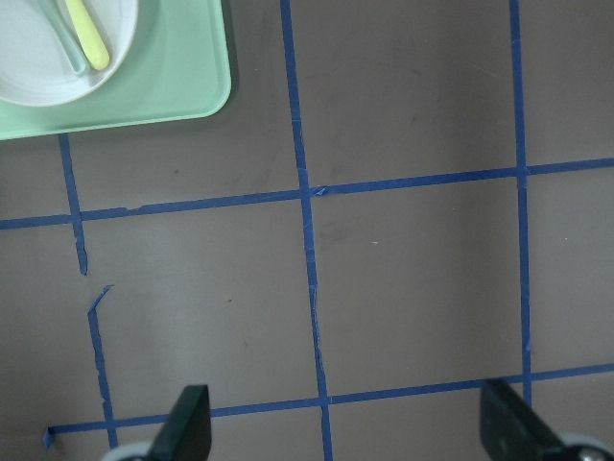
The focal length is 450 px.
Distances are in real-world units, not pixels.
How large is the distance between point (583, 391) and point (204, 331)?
45.5 centimetres

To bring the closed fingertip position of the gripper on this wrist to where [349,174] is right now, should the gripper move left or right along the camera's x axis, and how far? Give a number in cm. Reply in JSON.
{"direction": "right", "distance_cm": 3.2}

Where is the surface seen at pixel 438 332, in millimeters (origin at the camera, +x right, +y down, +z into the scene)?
(150, 116, 512)

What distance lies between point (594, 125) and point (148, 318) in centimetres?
53.3

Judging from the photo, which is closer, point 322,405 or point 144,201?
point 144,201

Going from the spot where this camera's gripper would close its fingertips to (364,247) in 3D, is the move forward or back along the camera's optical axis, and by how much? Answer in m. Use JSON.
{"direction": "forward", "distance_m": 0.332}

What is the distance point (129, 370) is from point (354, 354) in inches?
10.01

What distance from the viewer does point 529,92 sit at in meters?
0.475

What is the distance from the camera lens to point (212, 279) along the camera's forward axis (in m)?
0.490

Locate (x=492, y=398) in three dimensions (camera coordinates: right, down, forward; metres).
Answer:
(0.056, 0.050, 0.135)

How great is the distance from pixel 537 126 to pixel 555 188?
0.072m

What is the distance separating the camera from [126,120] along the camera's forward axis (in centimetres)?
45.7

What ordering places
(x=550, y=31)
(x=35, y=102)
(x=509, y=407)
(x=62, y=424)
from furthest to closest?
(x=62, y=424) → (x=550, y=31) → (x=35, y=102) → (x=509, y=407)

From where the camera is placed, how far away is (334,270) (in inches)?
19.49

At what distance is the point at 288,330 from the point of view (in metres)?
0.503

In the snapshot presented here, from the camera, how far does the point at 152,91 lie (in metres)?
0.455

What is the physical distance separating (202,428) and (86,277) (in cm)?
40.3

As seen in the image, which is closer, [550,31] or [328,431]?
[550,31]

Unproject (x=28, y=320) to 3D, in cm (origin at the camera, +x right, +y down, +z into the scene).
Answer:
(-30.7, 9.7, 48.6)

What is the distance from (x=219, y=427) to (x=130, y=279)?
0.659 feet

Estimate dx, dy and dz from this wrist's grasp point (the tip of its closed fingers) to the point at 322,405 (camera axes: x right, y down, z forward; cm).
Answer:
(0.5, 14.5, 35.9)

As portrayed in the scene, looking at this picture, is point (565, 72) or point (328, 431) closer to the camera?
point (565, 72)

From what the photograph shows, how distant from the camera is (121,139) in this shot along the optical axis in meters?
0.463

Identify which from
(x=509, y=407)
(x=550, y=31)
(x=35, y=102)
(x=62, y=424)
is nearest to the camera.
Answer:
(x=509, y=407)

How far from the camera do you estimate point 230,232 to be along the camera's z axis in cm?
48.3

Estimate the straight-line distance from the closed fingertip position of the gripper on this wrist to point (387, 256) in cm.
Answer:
34.5

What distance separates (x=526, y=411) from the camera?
122 mm
